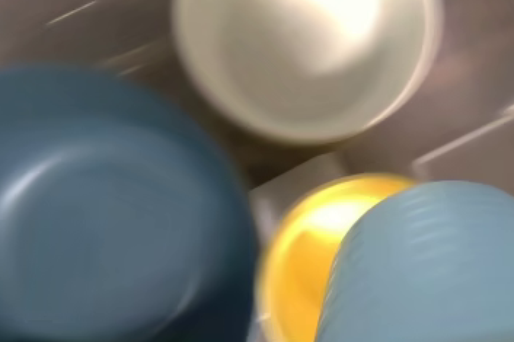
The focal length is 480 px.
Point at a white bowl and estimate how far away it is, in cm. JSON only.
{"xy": [309, 18], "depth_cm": 25.4}
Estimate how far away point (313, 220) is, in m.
0.169
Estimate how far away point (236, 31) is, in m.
0.254
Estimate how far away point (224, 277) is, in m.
0.241
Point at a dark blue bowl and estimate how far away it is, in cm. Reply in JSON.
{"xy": [47, 251], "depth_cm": 24.7}
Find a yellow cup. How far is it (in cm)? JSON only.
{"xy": [321, 217], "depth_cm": 16.8}
